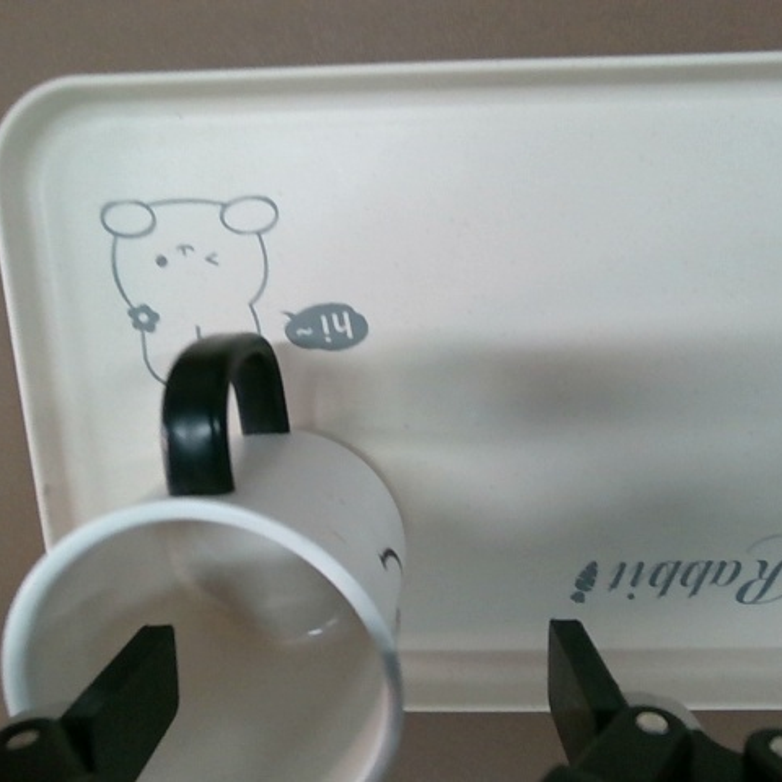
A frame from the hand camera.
### Which way should the gripper drift, right or left, to bump into the cup?
Left.

### To slip past the cream rabbit tray located at x=615, y=245 without contact, should the gripper travel along the left or right part of the frame?
Left.

### Would a gripper nudging the cup straight to the image's vertical midline push it right or left?
Right.

